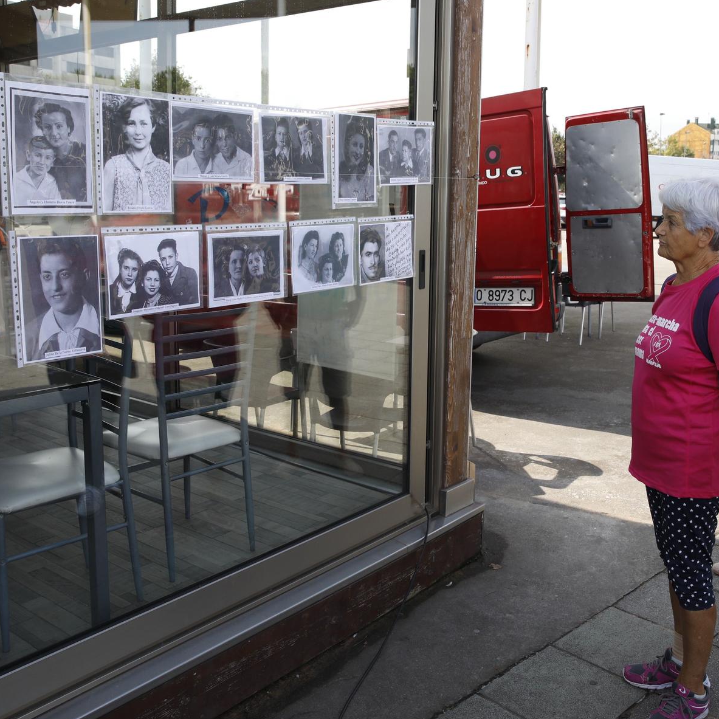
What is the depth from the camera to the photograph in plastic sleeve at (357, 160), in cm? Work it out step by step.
Edges: (355, 114), (354, 205)
Real span across the line of sight ≈ 32.6 cm
Apparent span = √((355 - 354)² + (205 - 114)²) = 91 px
Focal length ≈ 780 px
Distance from the camera = focal length × real span / apparent span = 780 × 32.6 / 91 = 279.4 cm
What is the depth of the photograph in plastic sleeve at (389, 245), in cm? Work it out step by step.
Edges: (385, 216), (385, 281)
Real span across the line of sight ≈ 24.7 cm
Apparent span = 281 - 216 = 65 px
Distance from the camera = focal length × real span / apparent span = 780 × 24.7 / 65 = 296.4 cm
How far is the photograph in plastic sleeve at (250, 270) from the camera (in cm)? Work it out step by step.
Edges: (245, 224), (245, 302)
Real span across the line of sight ≈ 24.6 cm
Apparent span = 302 - 224 = 78 px
Distance from the camera = focal length × real span / apparent span = 780 × 24.6 / 78 = 246.0 cm
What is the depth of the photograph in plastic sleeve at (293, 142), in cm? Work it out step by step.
Edges: (293, 112), (293, 183)
Real span across the line of sight ≈ 23.1 cm
Apparent span = 183 - 112 = 71 px
Distance from the camera = focal length × real span / apparent span = 780 × 23.1 / 71 = 253.8 cm
